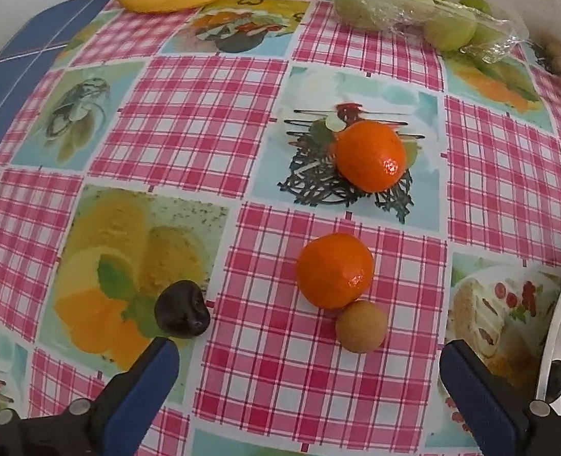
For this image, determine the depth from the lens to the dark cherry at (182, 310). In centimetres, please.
14.0

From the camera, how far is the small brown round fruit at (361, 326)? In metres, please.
0.133

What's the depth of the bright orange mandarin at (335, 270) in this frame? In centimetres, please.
13.3

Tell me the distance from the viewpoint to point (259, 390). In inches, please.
5.6

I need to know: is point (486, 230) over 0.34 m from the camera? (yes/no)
no

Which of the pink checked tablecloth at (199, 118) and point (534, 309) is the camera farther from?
pink checked tablecloth at (199, 118)

